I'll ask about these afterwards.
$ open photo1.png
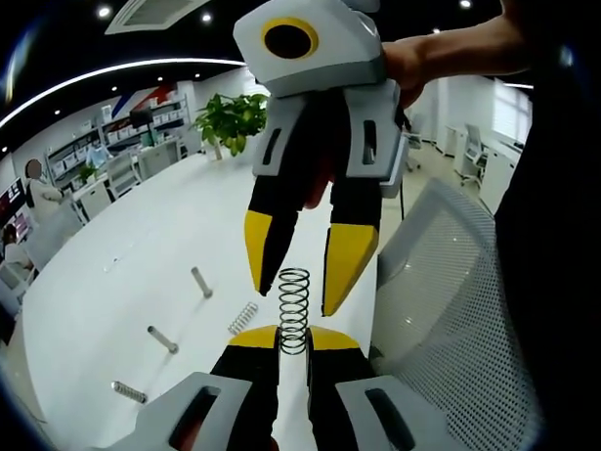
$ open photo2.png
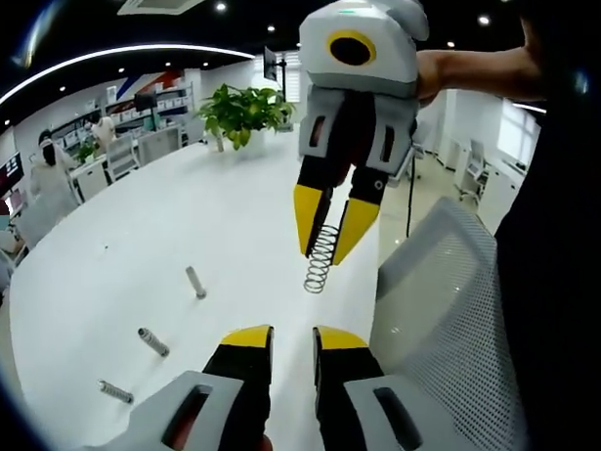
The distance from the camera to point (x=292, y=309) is 264 mm.
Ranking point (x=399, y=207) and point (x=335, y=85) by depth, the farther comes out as point (x=399, y=207).
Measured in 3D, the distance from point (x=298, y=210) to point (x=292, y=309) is 175 mm.
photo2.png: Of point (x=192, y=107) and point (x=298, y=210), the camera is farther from point (x=192, y=107).
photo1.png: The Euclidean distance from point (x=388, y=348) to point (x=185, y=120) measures 7257 mm.
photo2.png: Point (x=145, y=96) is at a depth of 2492 mm.
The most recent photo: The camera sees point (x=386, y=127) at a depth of 120 mm.
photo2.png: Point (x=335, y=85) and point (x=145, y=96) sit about 4462 mm from each other.
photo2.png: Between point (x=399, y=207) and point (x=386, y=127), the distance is 2326 mm.
